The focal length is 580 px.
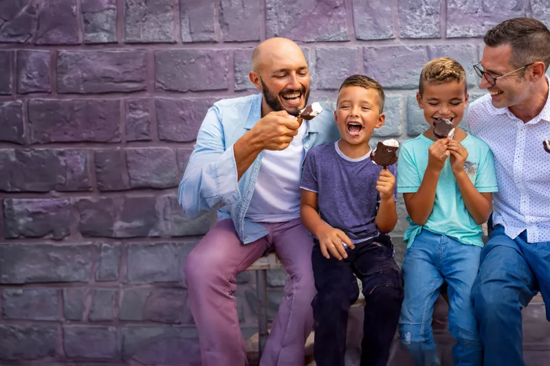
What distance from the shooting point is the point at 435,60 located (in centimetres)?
282

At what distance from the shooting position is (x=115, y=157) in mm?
3492

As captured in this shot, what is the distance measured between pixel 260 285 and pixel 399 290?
2.48ft

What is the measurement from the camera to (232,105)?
306cm

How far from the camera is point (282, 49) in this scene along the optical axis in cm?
288

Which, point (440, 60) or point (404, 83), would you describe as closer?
point (440, 60)

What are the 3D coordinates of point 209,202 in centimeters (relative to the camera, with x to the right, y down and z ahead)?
(-30, 9, 266)

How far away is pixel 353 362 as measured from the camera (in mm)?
2980

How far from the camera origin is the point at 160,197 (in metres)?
3.51

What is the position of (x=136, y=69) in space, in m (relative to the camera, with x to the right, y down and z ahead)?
(-0.82, -0.67, 3.43)

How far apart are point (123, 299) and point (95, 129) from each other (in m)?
1.06

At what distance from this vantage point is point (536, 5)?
3322mm

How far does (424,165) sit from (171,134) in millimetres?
1515

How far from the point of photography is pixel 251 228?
9.53ft

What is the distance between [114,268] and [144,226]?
0.32 meters

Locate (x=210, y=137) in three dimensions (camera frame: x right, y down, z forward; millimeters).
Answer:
(-328, -229, 2908)

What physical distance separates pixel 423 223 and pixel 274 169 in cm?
78

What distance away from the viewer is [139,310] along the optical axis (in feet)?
11.8

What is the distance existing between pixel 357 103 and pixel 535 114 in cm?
85

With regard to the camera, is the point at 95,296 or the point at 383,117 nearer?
the point at 383,117

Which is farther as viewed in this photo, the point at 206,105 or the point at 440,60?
the point at 206,105
